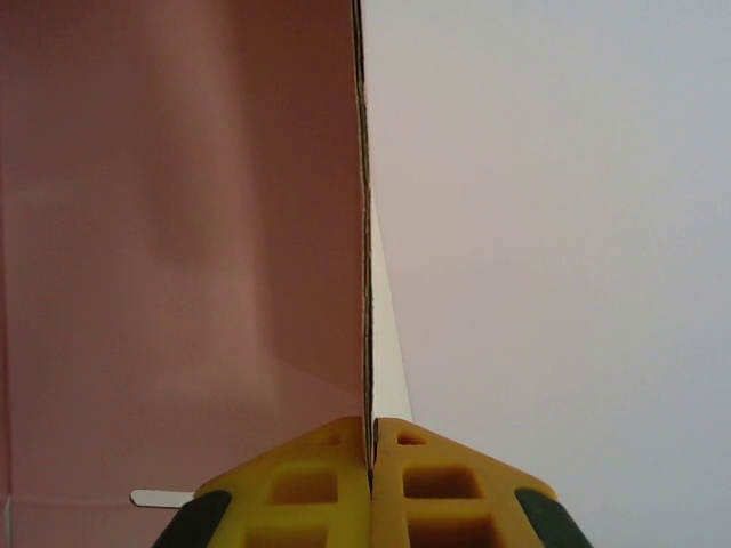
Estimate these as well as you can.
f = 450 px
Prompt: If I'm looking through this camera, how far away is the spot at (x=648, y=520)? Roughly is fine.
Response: About 0.48 m from the camera.

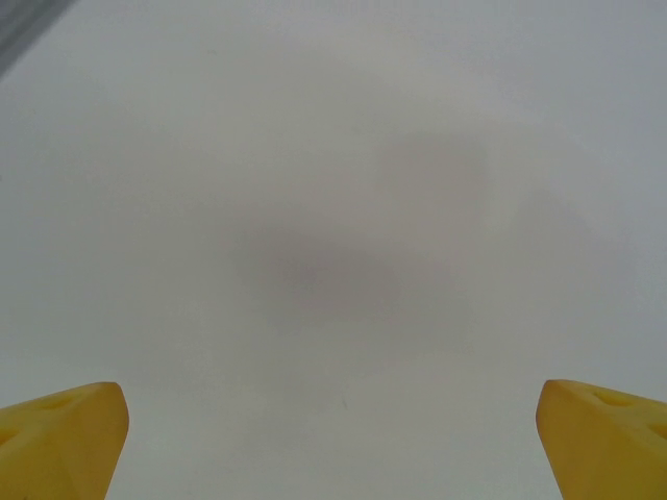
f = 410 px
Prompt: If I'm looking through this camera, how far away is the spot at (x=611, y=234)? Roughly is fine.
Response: About 0.26 m from the camera.

